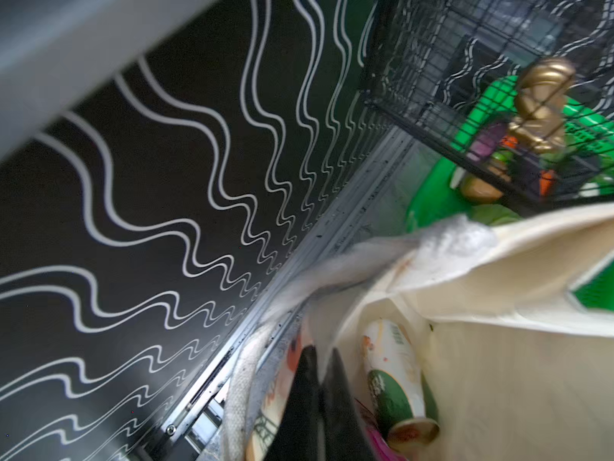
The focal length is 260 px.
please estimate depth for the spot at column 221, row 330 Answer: 35.4 cm
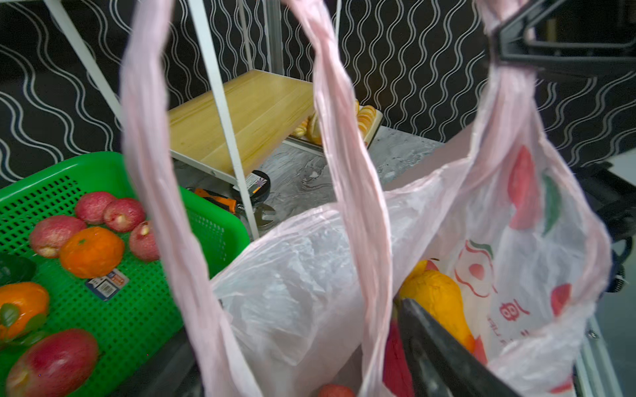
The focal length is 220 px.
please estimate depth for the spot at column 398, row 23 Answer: 55.6 cm
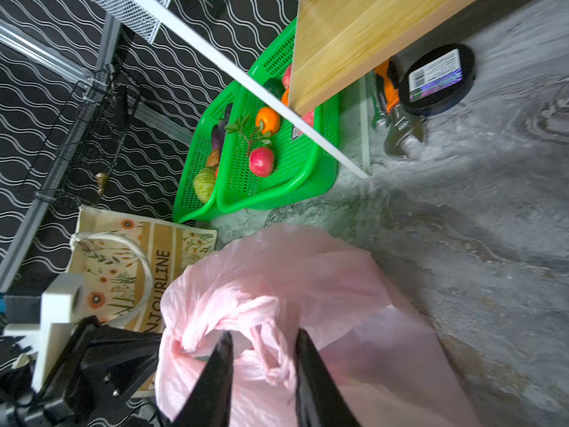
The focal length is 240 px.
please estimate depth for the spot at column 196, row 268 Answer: 16.4 cm
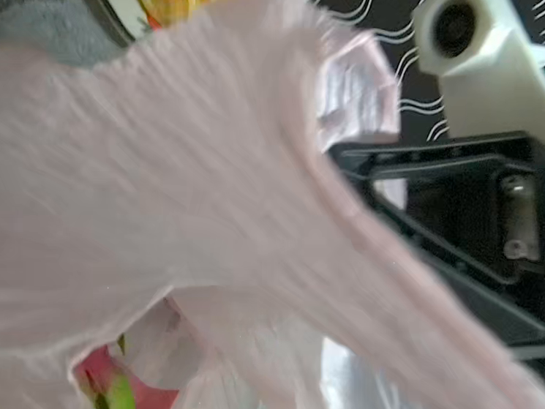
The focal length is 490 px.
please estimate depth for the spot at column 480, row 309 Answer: 14.4 cm
